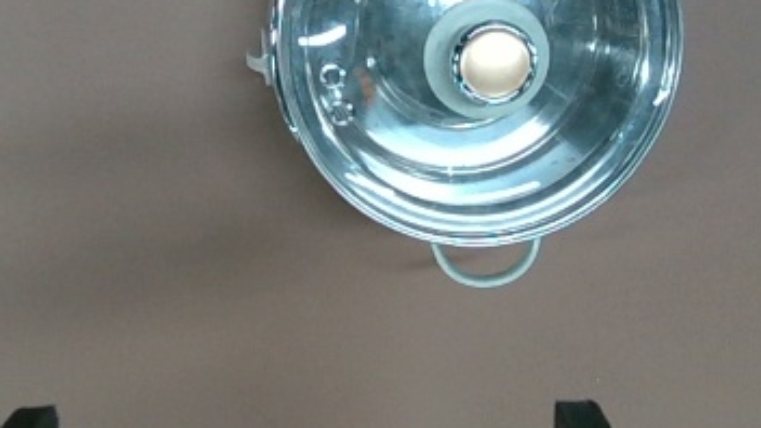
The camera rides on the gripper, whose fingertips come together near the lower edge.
Question: Align with the pot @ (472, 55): left or right?
Answer: Right.

Question: wrist view, fingers at the pot, up or down?
Answer: Up.

Question: From the tips of the fingers, how far forward along the approach axis is the pot in inches? No need to be exact.
Answer: 11 inches.

